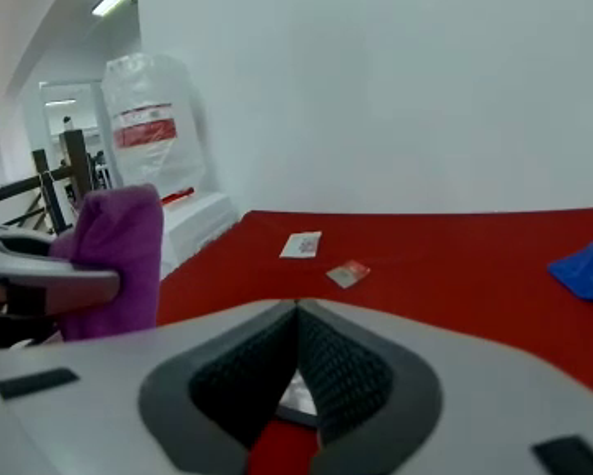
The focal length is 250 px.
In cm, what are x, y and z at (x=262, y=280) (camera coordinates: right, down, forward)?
(-7.4, 9.3, 54.3)

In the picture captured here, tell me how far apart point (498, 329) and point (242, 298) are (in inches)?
17.65

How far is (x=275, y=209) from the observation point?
853 mm

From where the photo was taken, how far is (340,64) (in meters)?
0.550

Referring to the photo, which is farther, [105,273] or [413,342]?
[105,273]

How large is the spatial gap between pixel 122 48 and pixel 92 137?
195.5 centimetres

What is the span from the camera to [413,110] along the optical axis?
21.53 inches

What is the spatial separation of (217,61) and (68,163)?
1.697m

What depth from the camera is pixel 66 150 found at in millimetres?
1383

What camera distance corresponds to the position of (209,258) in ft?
2.119

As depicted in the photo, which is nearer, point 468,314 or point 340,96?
point 468,314

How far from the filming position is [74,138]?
4.622 feet

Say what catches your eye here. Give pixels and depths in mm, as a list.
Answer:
- purple cloth [112,253]: 150 mm

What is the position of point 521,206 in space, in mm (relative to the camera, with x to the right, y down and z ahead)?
(624, -53, 554)

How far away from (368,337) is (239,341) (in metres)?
0.039

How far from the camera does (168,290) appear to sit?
54.4cm

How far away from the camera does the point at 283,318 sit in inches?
3.88

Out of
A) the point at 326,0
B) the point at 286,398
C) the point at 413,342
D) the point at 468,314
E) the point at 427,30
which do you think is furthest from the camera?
the point at 326,0
